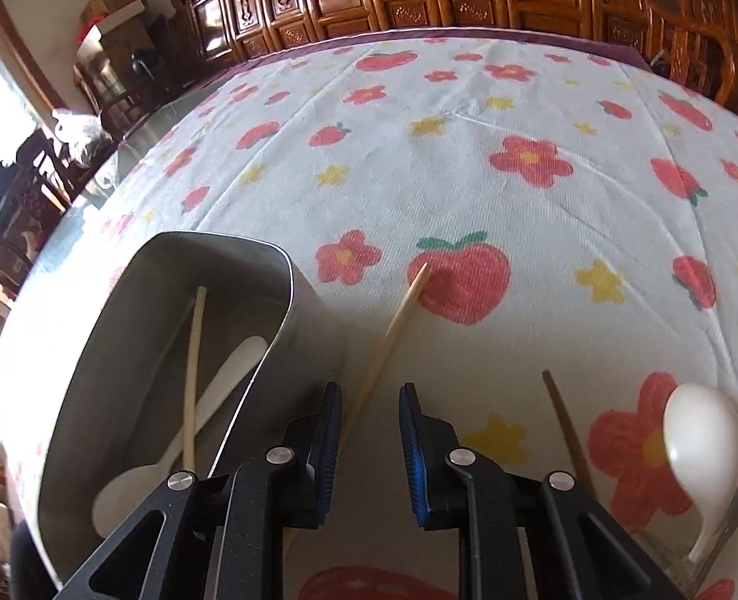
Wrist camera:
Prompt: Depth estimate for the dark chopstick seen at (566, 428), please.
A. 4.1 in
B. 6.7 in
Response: A. 4.1 in

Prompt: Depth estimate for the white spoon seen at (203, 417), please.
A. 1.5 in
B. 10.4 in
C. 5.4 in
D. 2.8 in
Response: C. 5.4 in

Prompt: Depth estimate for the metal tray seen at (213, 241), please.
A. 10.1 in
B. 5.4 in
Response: B. 5.4 in

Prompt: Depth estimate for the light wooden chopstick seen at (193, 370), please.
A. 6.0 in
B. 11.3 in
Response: A. 6.0 in

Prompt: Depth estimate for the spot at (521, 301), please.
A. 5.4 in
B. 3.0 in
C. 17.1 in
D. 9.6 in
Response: A. 5.4 in

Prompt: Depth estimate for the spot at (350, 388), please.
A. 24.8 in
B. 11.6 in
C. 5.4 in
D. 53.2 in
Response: C. 5.4 in

